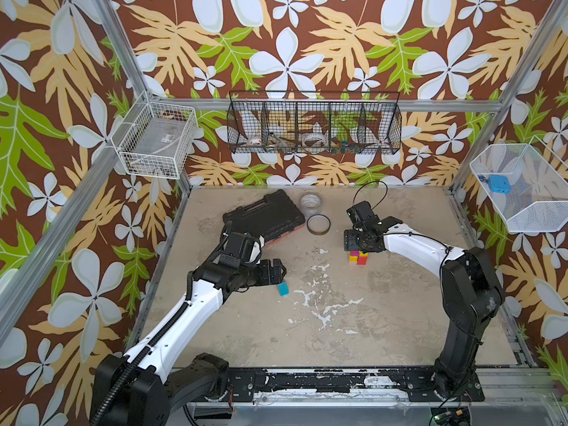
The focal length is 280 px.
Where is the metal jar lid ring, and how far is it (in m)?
(316, 222), 1.105 m
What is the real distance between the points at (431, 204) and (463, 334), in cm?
72.3
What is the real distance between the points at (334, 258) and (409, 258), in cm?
40.4
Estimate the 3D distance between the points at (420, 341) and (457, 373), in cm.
20.9
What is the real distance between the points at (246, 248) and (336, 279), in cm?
41.5
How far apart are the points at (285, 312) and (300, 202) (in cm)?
43.3
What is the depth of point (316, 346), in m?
0.82
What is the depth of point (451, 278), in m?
0.49
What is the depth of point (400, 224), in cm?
67.6
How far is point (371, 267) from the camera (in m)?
0.99
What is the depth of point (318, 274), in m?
0.97
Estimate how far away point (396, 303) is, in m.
0.91
